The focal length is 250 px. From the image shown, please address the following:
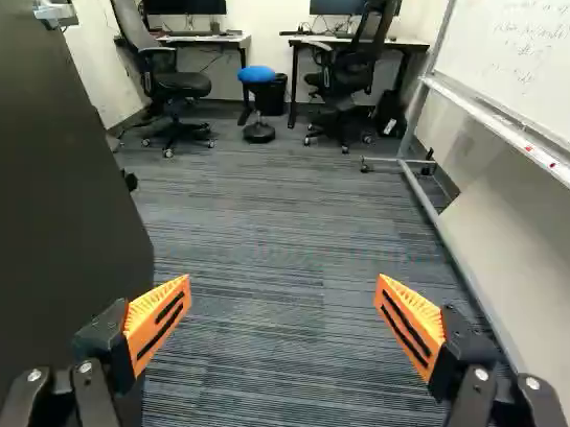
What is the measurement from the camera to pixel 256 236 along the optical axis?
4.695 feet

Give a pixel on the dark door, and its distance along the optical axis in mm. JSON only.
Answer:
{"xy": [26, 193], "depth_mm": 429}

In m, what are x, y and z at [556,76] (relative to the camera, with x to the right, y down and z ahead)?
(0.880, -0.444, 0.836)

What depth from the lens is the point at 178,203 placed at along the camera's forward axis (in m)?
1.650

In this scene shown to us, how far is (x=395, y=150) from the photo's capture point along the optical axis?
242.3 centimetres

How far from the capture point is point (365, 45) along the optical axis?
6.298 feet

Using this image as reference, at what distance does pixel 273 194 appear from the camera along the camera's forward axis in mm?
1762

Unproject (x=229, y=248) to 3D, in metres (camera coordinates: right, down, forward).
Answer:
(-0.306, 0.193, 1.345)

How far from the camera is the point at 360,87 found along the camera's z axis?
2138 mm

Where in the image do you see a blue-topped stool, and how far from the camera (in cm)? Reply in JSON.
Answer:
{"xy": [257, 74], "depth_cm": 208.2}

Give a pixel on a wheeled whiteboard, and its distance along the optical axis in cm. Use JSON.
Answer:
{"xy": [527, 37], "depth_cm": 94.8}

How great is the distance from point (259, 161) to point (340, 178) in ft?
2.262

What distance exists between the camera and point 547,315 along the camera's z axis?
2.818 feet

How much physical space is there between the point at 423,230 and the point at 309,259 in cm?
75.2

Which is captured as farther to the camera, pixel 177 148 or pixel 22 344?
pixel 177 148

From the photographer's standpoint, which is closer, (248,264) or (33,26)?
(33,26)

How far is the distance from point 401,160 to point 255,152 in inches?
47.33

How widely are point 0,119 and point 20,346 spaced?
1.222 feet

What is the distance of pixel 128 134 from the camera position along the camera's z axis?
248.9 cm

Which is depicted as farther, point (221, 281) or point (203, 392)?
point (221, 281)
